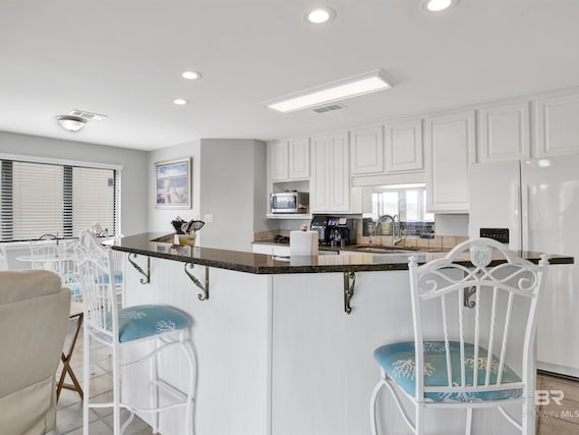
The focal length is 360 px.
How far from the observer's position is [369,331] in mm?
1522

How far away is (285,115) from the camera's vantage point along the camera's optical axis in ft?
12.3

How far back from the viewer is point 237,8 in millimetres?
1803

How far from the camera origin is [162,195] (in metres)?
5.55

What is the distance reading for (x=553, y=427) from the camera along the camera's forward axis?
2.24m

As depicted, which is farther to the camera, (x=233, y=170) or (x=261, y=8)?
(x=233, y=170)

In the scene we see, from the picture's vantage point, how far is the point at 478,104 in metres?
3.37

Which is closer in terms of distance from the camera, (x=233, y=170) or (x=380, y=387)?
(x=380, y=387)

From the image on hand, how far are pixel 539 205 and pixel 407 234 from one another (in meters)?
1.48

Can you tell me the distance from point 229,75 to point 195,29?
0.67m

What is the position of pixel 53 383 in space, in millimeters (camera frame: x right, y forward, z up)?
(-942, 1391, -661)

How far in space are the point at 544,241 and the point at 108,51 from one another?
344 cm

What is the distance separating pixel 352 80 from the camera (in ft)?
8.94

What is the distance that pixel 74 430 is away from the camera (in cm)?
209

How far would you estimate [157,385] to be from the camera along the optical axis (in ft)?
6.60

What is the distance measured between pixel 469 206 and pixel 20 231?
5.28 m

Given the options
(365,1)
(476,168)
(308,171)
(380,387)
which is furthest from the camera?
(308,171)

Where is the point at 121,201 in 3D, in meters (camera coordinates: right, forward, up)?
(-2.65, 5.54, 0.26)

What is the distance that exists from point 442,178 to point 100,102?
3344 millimetres

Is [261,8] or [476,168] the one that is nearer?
[261,8]

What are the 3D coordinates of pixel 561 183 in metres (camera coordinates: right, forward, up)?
(2.08, 2.82, 0.26)

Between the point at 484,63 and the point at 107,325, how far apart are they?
2822 mm

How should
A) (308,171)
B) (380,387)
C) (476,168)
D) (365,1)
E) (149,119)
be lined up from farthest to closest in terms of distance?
1. (308,171)
2. (149,119)
3. (476,168)
4. (365,1)
5. (380,387)
